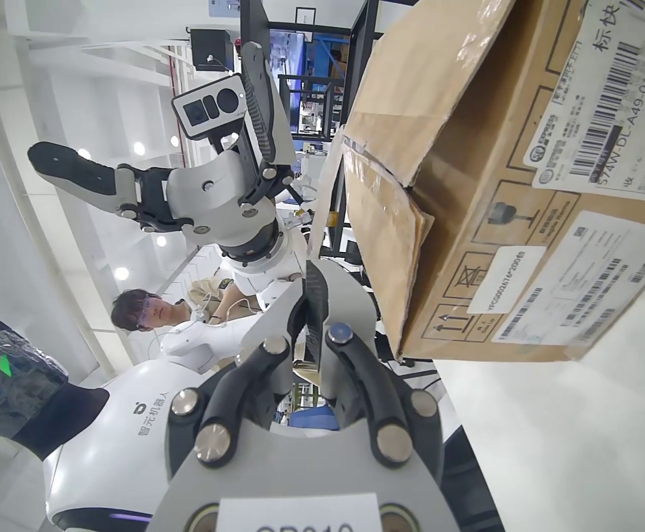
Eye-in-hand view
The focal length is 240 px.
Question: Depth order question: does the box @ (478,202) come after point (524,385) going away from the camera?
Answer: Nope.

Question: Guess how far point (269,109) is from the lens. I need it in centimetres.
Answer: 11.3cm.

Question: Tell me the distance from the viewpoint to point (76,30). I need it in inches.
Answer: Somewhere near 105.8in.

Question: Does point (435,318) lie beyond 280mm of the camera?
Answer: Nope.

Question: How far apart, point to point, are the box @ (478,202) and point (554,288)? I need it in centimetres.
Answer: Around 9.1cm.

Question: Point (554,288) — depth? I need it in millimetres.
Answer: Depth: 147mm.

